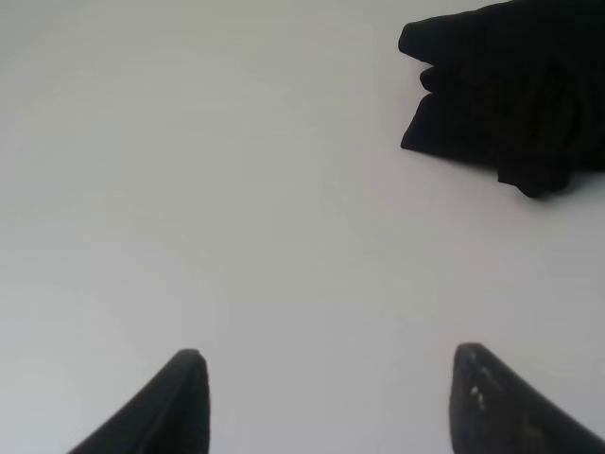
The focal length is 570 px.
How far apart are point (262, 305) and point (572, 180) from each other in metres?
0.245

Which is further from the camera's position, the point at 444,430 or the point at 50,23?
the point at 50,23

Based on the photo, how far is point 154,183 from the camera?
1.396 feet

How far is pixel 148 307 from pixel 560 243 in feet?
0.923

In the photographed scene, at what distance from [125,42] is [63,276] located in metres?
0.223

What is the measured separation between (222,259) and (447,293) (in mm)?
153

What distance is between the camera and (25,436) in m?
0.335

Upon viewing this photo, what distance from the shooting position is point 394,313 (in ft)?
1.226

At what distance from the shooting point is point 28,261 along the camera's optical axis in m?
0.393

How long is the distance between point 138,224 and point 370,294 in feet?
0.555

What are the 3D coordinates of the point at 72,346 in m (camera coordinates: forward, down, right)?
(0.362, 0.077, -0.143)

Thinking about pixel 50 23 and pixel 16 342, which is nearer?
pixel 16 342

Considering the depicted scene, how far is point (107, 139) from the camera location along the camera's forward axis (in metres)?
0.446

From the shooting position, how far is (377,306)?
376 millimetres

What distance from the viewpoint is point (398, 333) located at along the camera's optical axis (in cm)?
36.7

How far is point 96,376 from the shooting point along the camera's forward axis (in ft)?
1.157

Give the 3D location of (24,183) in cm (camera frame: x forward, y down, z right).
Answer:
(42.4, -2.9, -20.3)

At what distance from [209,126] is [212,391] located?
0.677 feet

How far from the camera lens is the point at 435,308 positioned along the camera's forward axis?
375mm

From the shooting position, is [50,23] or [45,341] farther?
[50,23]

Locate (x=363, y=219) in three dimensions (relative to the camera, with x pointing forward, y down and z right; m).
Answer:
(0.409, -0.003, 0.044)
